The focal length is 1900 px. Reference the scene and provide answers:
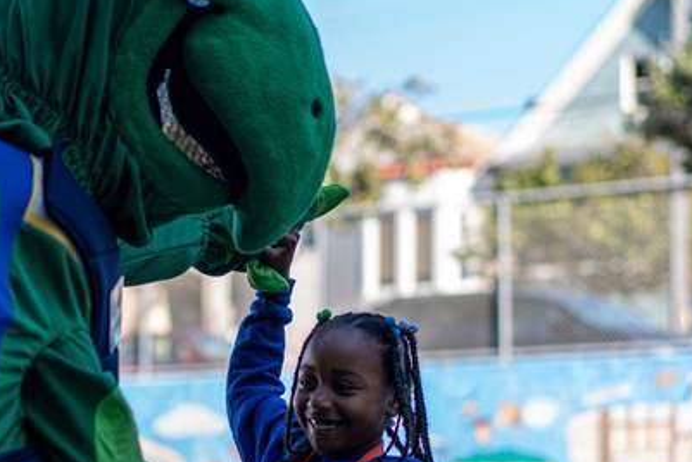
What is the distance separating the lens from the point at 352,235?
2069 centimetres

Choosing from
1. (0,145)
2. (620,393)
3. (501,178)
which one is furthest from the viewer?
(501,178)

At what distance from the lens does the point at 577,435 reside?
18691mm

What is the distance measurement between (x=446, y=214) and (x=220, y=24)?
16929 millimetres

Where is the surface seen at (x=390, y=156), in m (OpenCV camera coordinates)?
(0.82, -1.38, 35.20)

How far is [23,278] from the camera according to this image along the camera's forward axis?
7.90 feet

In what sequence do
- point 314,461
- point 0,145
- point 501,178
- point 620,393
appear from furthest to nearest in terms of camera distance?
point 501,178
point 620,393
point 314,461
point 0,145

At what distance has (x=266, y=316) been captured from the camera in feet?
13.2

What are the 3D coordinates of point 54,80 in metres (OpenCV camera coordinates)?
(-0.41, -0.21, 2.67)

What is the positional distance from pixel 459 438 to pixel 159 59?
1679 cm

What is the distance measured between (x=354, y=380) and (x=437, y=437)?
52.2 ft

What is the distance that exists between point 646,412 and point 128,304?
6.46m

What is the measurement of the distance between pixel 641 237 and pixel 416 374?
48.2 ft

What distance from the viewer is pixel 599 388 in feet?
61.0

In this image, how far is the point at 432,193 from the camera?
41.9 meters

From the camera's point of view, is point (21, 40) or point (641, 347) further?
point (641, 347)

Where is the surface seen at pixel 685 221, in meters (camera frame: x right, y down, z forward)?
(3.18, -0.09, 18.20)

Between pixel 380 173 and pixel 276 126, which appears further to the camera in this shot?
pixel 380 173

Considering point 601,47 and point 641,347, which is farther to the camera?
point 601,47

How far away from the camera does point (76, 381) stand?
7.78 ft

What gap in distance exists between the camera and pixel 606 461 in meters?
18.5

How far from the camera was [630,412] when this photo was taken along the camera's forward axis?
60.4ft

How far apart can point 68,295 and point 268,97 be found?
498mm
